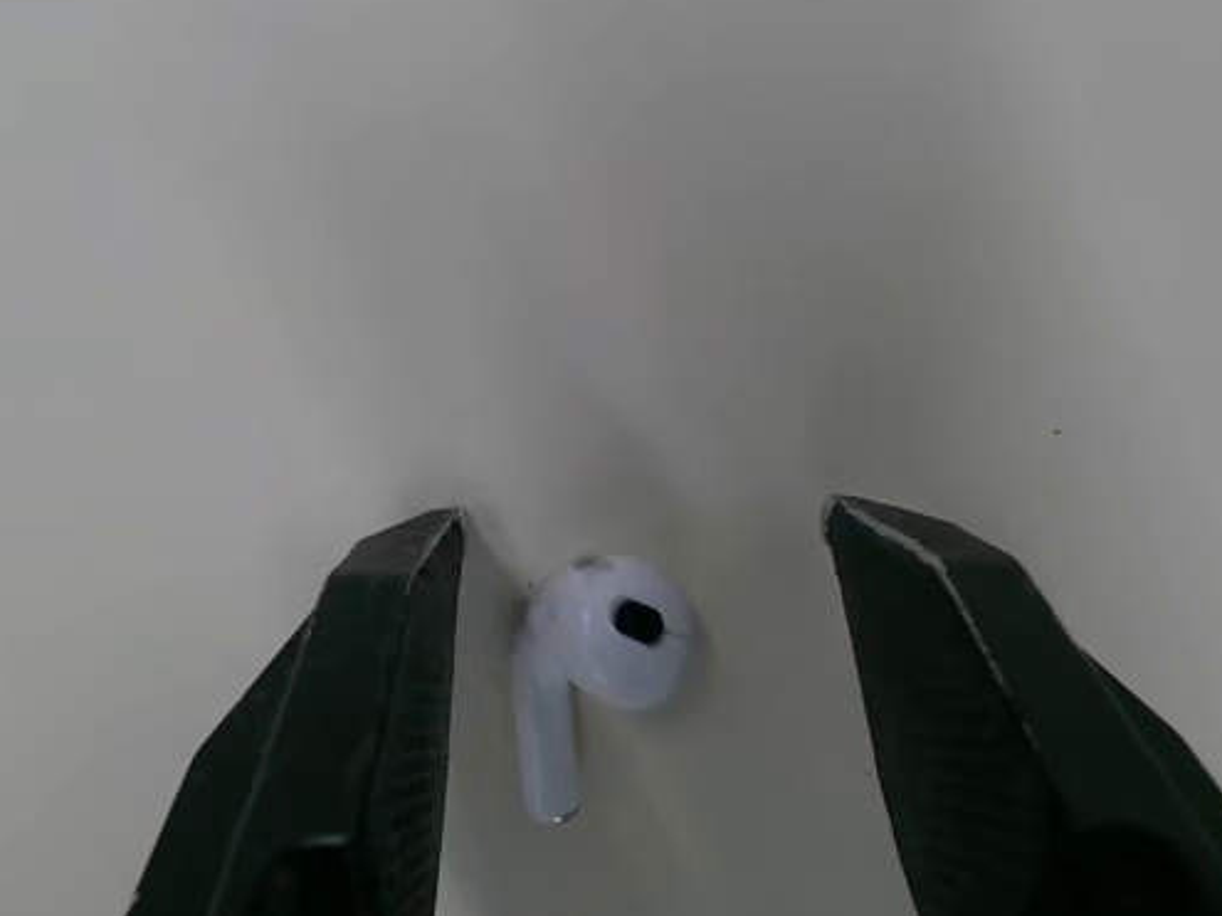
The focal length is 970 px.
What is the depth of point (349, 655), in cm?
6.9
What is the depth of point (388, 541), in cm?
8.5
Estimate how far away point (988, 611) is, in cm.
7.0
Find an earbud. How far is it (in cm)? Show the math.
Location: (608, 628)
Opposite edges: (519, 746), (659, 574)
Size in pixels = sqrt((659 - 519)^2 + (746 - 574)^2) = 222 px
Real size ≈ 2.3 cm
Depth = focal length * real size / size in pixels = 970 * 2.3 / 222 = 10.0 cm
